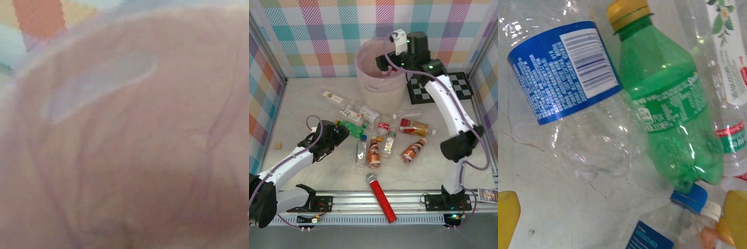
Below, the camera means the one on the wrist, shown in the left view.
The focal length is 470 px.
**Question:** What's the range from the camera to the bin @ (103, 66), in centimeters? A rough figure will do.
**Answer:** 30 cm

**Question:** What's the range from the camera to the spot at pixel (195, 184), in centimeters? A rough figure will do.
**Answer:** 42 cm

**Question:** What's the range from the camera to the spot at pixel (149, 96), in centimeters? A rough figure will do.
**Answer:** 33 cm

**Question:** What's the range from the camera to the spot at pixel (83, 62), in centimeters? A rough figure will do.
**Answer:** 29 cm

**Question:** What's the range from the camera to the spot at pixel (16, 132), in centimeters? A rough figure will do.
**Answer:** 27 cm

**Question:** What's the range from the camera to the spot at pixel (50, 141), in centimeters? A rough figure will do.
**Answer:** 30 cm

